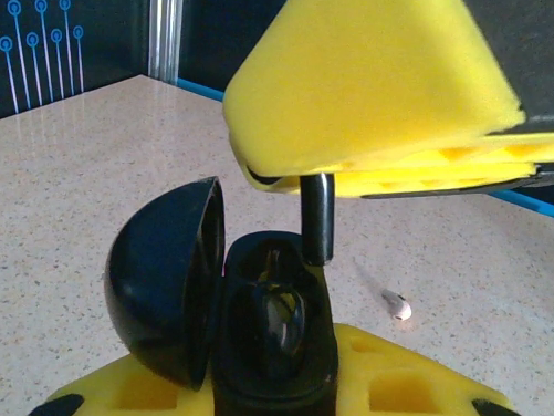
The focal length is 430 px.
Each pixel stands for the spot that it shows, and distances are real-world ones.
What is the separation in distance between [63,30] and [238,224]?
0.38m

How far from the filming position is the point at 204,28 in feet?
2.32

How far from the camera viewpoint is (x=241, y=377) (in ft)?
0.20

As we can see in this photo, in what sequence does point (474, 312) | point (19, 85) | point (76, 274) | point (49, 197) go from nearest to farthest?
1. point (76, 274)
2. point (474, 312)
3. point (49, 197)
4. point (19, 85)

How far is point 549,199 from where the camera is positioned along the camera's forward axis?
1.990ft

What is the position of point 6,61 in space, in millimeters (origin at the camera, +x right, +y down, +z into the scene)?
(-325, -176, 500)

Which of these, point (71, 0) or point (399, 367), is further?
point (71, 0)

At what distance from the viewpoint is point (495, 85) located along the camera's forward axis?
0.05 m

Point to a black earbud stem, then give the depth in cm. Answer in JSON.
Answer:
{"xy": [317, 218], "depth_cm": 7.2}

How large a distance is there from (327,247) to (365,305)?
12.19 inches

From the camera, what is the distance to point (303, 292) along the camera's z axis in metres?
0.08

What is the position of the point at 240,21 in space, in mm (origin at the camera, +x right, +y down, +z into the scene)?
(-58, -298, 675)

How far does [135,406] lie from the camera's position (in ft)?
0.22

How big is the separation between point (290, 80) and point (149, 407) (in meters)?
0.05

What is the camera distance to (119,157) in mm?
491

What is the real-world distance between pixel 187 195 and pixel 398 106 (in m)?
0.04

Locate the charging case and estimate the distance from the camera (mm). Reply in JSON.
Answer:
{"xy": [275, 338], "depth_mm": 63}

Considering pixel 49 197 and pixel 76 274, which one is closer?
pixel 76 274

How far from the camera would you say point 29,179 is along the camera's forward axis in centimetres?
42.6
